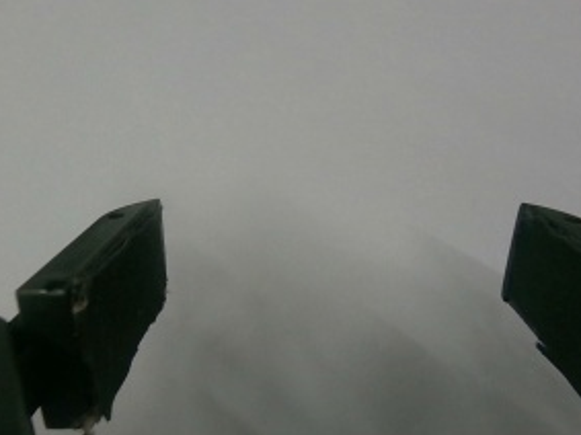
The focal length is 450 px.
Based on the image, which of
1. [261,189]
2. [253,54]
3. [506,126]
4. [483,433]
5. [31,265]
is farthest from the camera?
[253,54]

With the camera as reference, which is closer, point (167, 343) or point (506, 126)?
point (167, 343)

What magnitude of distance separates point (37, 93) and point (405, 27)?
179mm

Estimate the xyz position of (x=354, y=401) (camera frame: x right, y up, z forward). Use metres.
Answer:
(0.017, -0.048, 0.119)

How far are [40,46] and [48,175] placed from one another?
0.084 m

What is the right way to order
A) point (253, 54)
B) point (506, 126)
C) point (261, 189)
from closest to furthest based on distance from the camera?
point (261, 189) < point (506, 126) < point (253, 54)

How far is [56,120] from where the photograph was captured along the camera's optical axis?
0.573 ft

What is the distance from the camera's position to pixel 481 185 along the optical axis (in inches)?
6.57

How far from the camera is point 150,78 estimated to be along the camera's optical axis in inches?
7.62

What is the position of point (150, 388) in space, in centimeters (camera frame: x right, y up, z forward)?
(-3.6, -4.5, 11.7)

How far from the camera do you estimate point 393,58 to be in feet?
0.700

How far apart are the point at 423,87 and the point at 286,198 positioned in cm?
9.2

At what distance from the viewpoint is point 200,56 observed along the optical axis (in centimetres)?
20.5

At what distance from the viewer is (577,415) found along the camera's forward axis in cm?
11.9

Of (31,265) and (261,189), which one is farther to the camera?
(261,189)

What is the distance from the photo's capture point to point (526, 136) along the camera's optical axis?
185 millimetres

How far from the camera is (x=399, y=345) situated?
0.420 feet

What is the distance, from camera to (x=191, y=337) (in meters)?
0.126

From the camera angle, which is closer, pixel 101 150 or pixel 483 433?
pixel 483 433

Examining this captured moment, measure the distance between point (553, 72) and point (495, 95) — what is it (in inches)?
1.57

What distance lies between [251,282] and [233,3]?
0.549 ft

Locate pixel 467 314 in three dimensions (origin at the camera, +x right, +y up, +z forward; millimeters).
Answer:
(53, -29, 135)

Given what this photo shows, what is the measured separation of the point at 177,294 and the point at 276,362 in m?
0.036
